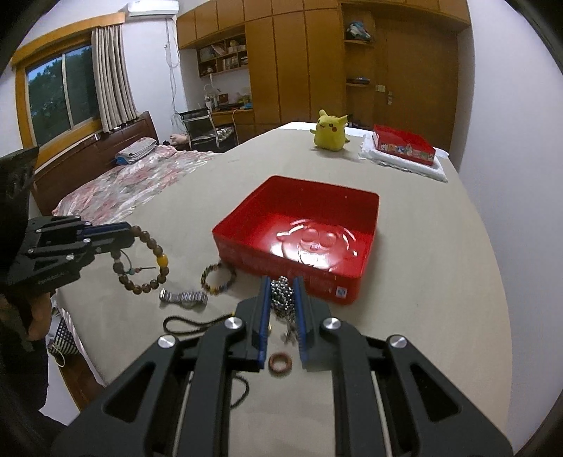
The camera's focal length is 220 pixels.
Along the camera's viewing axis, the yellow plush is 0.734 m out.
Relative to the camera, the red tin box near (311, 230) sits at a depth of 0.434 m.
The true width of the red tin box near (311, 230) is 0.267 m.
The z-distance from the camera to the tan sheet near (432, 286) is 0.299 m.
